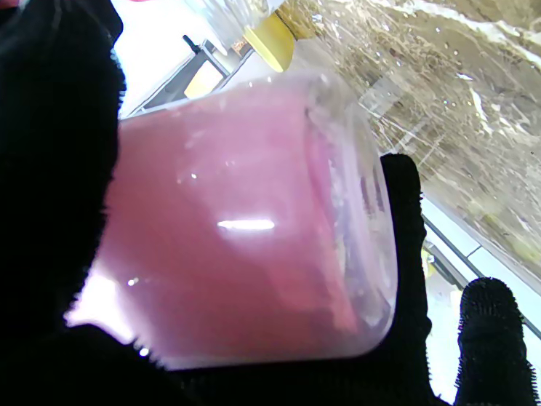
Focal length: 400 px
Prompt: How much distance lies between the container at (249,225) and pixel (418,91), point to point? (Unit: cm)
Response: About 25.4 centimeters, straight-line.

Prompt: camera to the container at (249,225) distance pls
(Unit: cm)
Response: 7.4 centimeters from the camera.

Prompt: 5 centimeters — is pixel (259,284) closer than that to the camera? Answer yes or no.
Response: no

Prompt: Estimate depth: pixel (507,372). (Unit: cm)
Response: It's about 13.1 centimeters away.

